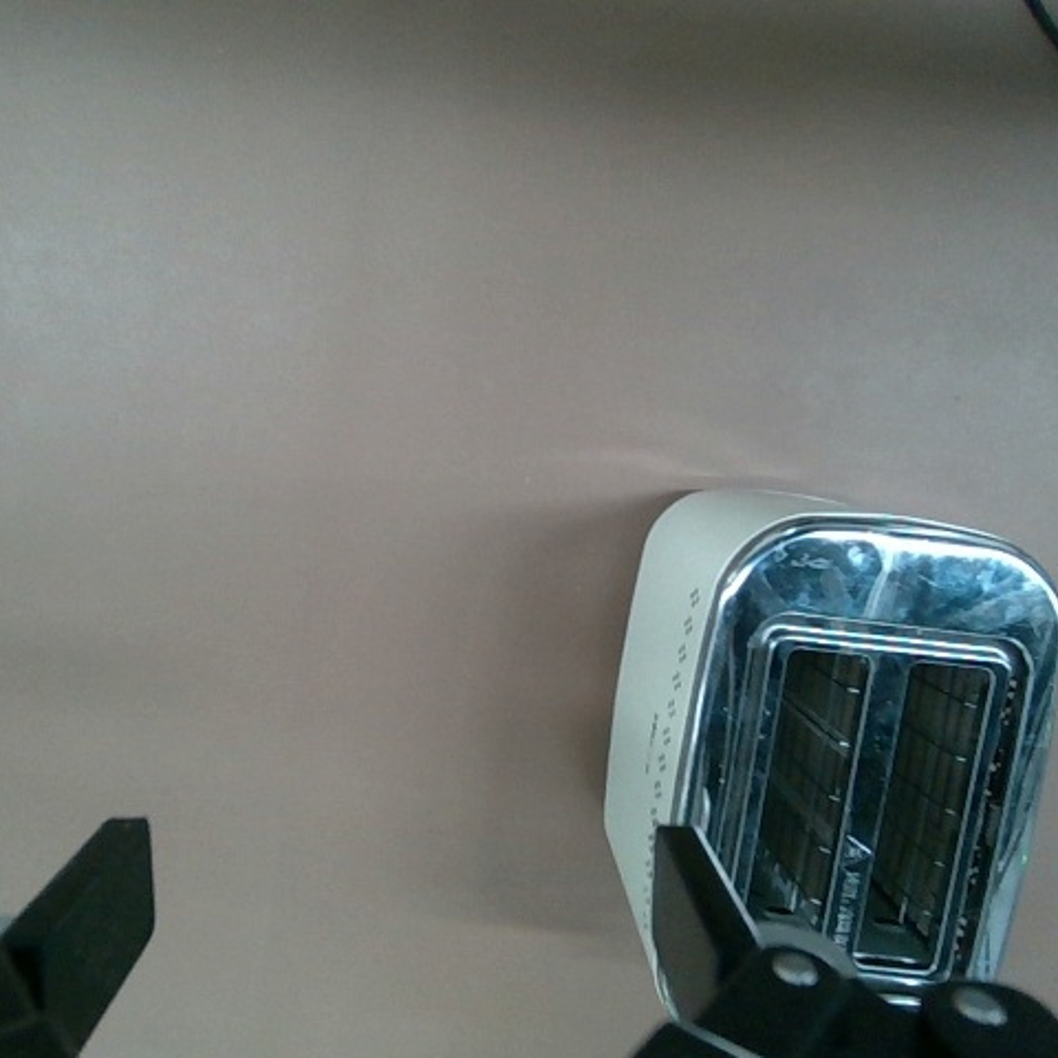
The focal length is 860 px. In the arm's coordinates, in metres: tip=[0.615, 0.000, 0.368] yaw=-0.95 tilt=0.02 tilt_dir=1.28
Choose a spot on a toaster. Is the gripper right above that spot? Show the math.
Toaster: pixel (679, 662)
Where the gripper would land: (452, 571)
Offset right in the picture ~ 0.106 m
Offset up in the picture ~ -0.023 m
Picture right, in the arm's axes = (cos(yaw), sin(yaw)) = (cos(-0.95), sin(-0.95)) = (0.582, -0.813)
Picture up, in the arm's axes = (-sin(yaw), cos(yaw)) = (0.813, 0.582)
Move = offset right * picture right + offset up * picture up = 0.106 * (0.582, -0.813) + (-0.023) * (0.813, 0.582) = (0.043, -0.100) m
Target = tip + move = (0.615, 0.000) + (0.043, -0.100) = (0.658, -0.100) m
Length of the move = sqrt(0.043**2 + (-0.100)**2) = 0.109 m
Lined up (within 0.02 m)? 0.109 >= 0.02, so no
